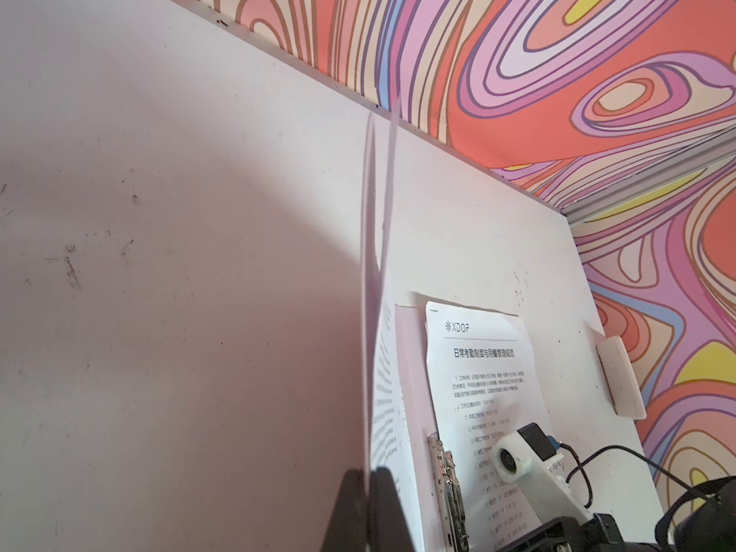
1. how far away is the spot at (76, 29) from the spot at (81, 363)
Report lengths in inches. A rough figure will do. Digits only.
8
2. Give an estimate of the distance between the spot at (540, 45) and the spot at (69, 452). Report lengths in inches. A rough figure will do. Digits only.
21
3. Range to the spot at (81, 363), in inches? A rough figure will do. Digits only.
7
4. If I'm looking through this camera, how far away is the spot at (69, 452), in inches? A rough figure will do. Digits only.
7
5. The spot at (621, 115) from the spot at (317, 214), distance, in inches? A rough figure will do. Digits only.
21
